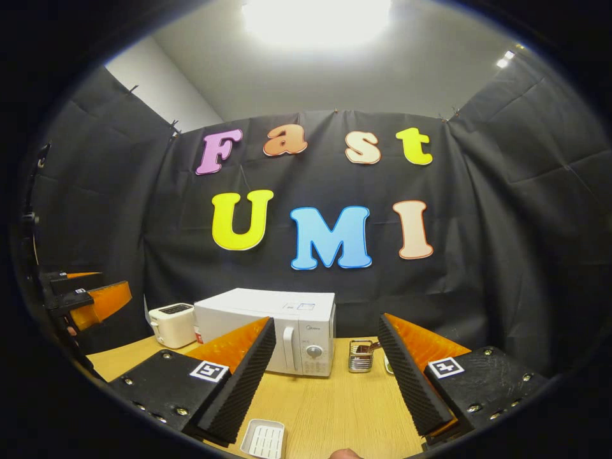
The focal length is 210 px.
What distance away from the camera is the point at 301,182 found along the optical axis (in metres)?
0.917

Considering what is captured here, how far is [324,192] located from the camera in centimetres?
89.5

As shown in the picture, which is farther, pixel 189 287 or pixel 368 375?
pixel 189 287

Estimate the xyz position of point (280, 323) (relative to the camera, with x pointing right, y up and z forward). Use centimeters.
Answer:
(-6.9, -27.0, 46.6)

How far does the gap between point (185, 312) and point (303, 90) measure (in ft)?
8.329

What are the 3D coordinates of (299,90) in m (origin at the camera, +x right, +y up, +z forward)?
(-0.128, 1.836, 1.854)

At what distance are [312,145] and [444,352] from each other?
104.3 cm

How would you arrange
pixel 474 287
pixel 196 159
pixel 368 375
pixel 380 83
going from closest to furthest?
pixel 368 375, pixel 474 287, pixel 196 159, pixel 380 83

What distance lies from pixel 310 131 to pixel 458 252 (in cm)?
100.3

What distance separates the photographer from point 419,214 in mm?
814

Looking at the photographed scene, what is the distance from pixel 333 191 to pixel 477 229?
2.336 feet

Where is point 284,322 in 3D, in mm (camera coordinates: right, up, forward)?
(-59, -265, 465)

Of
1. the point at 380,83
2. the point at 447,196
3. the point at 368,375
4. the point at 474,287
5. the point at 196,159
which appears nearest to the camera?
the point at 368,375

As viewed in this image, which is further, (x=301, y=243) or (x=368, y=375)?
(x=301, y=243)

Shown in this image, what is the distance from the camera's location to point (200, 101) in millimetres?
1829

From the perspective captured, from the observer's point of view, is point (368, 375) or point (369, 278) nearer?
point (368, 375)

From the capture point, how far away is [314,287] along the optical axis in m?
0.821

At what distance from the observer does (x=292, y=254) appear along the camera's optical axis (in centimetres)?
85.9

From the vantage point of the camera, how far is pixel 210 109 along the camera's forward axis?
6.707ft

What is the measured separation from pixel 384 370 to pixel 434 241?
0.637 m

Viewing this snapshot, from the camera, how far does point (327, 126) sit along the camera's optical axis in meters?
0.973

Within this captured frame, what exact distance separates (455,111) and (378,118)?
19.20 inches

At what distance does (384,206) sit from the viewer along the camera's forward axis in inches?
33.42
